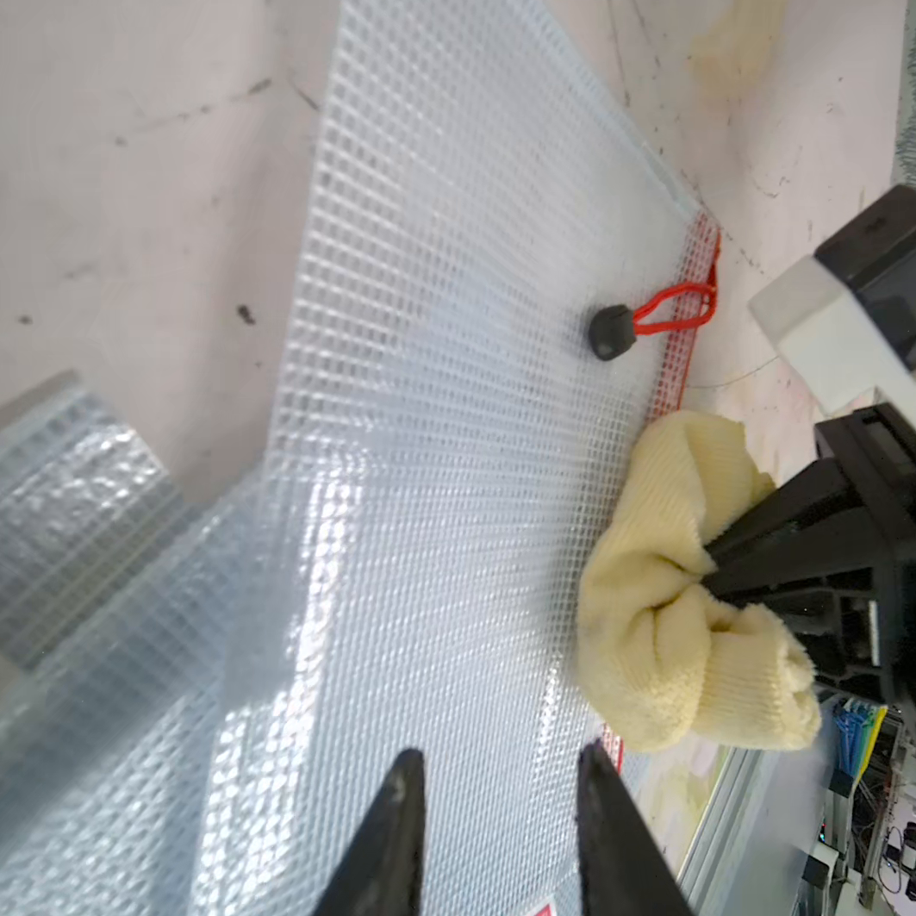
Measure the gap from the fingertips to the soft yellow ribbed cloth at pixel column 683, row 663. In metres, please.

0.094

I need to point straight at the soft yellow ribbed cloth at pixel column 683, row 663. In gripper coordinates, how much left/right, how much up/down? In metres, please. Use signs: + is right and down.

0.053, 0.041

